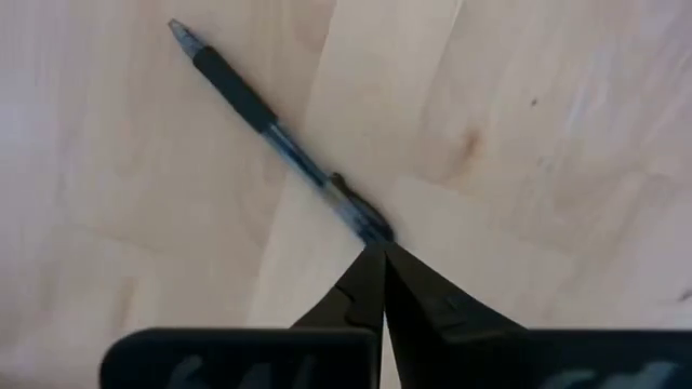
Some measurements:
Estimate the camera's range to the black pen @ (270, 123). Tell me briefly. 14.2 centimetres from the camera.
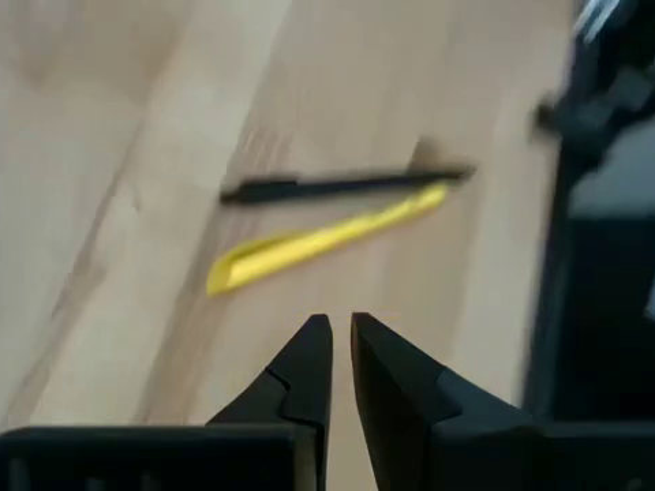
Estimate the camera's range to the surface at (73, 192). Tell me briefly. 18.9 centimetres from the camera.
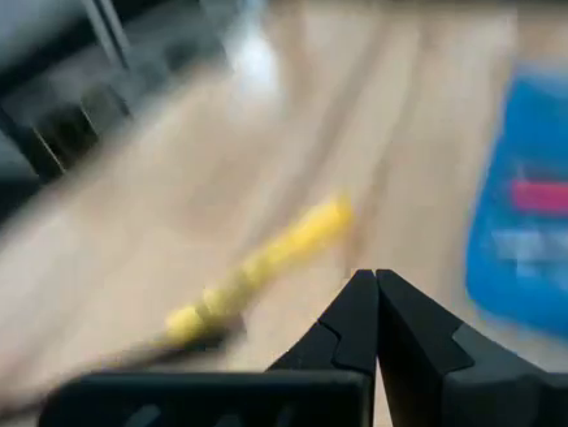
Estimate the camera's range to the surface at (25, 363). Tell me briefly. 23.3 centimetres from the camera.
